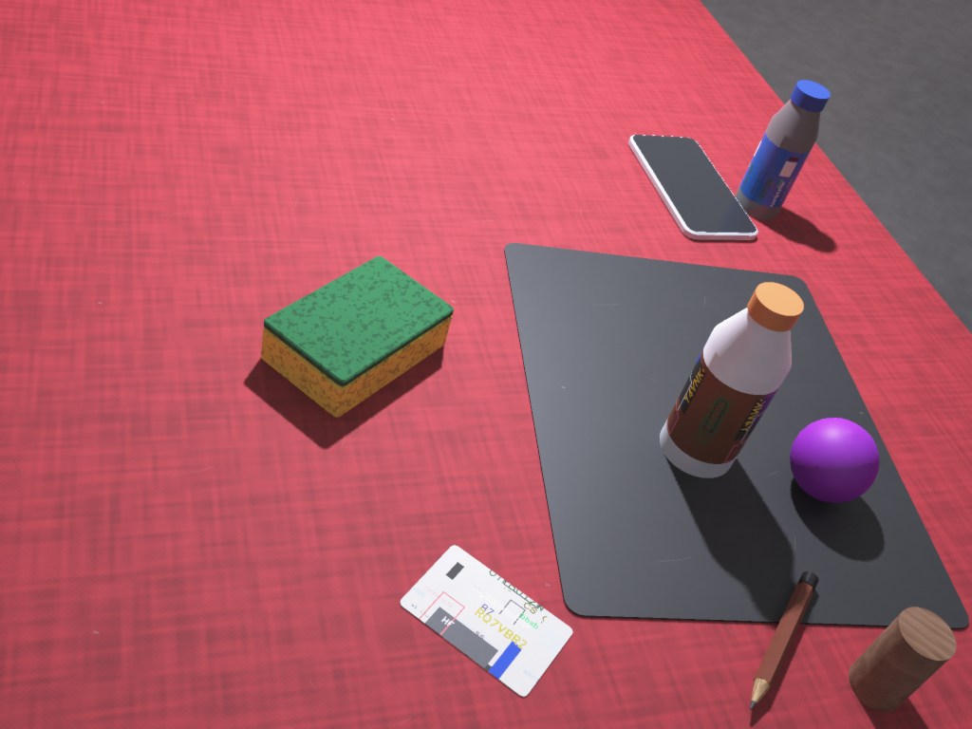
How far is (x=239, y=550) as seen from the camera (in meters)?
0.55

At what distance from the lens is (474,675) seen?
0.53m

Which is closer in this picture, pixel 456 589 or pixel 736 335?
pixel 456 589

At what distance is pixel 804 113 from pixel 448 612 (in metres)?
0.55

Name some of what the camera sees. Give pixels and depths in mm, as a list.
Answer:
- sponge (355, 334): 644 mm
- pencil (783, 636): 579 mm

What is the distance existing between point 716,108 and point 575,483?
1.901 ft

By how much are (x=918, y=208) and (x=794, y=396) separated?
1971mm

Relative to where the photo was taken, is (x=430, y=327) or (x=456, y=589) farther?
(x=430, y=327)

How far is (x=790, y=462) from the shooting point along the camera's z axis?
0.68m

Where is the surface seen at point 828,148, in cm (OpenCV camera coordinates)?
(89.6, -56.5, 260.5)

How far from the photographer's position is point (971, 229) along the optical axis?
246.6cm

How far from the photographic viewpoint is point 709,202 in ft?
2.98

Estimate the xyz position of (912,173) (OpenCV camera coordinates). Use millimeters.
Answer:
(1120, -502, 2611)

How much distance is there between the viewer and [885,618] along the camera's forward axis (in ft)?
2.03

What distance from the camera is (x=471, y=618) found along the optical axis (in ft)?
1.82

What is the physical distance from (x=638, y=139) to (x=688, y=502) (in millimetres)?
439

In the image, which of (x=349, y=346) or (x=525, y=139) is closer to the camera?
(x=349, y=346)

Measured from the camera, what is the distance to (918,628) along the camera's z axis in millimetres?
543
